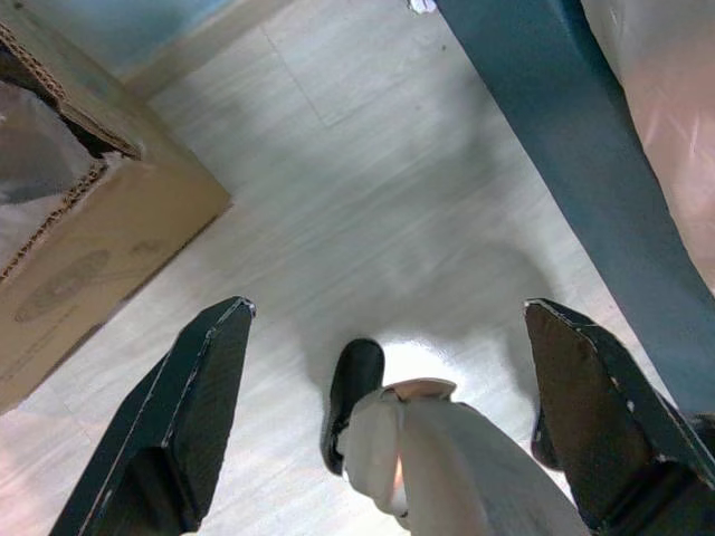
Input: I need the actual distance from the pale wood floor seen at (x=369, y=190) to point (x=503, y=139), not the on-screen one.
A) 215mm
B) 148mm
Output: A)
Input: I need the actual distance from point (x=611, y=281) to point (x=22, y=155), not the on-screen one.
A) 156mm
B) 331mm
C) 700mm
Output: C)
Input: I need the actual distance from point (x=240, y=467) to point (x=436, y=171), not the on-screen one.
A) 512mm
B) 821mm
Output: A)
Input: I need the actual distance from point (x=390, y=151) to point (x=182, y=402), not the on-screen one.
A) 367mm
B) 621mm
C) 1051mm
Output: B)
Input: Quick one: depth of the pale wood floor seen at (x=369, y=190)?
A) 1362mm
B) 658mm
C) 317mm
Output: B)
